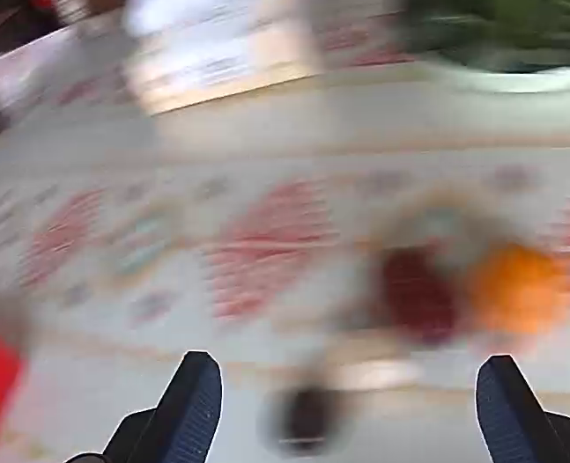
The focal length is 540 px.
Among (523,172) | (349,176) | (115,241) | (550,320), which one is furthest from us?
(115,241)

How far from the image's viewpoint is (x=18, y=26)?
3062 mm

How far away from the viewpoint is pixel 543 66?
27.4 centimetres

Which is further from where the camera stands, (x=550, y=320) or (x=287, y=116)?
(x=287, y=116)

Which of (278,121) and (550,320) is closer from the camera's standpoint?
(550,320)

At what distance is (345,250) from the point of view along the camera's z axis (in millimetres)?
271

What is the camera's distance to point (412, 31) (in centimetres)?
32.7

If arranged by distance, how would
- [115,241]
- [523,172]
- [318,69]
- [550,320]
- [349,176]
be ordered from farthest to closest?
[318,69] > [115,241] > [349,176] > [523,172] > [550,320]

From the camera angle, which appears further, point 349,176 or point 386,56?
point 386,56

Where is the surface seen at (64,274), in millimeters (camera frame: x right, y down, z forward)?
(-152, 29, 350)

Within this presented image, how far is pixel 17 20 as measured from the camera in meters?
3.04

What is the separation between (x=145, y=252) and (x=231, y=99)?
150mm

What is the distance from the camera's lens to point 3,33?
9.767 ft

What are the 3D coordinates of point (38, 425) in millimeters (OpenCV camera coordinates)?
(-142, 109, 270)

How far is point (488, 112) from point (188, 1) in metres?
0.24

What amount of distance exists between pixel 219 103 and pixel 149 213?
11.4 cm

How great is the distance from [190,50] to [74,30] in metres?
0.50

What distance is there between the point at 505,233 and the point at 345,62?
0.674ft

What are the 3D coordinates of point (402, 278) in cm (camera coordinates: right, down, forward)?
(4.7, 1.9, 21.2)

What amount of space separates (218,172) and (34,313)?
15.8 cm

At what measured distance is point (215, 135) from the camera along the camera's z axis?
0.39 m

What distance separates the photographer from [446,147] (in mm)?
293

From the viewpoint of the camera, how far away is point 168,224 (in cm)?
34.0
